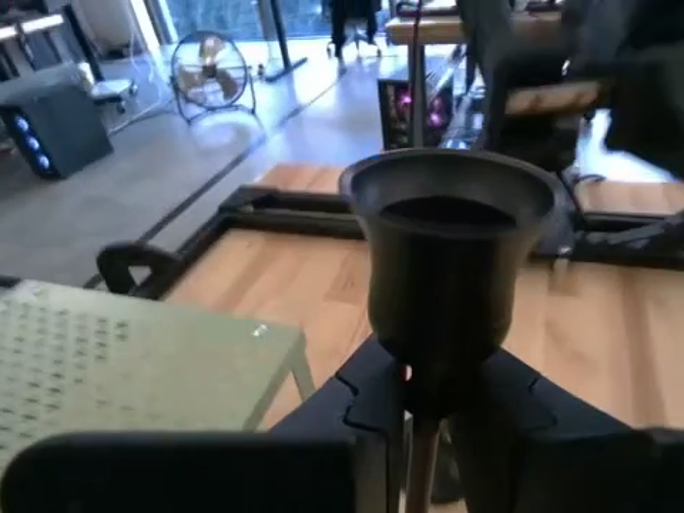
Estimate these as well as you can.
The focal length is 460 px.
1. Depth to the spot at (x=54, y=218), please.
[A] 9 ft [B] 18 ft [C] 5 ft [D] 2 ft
[A] 9 ft
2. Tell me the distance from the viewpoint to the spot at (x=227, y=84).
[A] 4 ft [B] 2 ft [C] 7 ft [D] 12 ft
[D] 12 ft
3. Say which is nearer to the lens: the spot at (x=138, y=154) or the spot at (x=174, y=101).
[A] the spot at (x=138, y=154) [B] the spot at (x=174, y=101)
[A] the spot at (x=138, y=154)
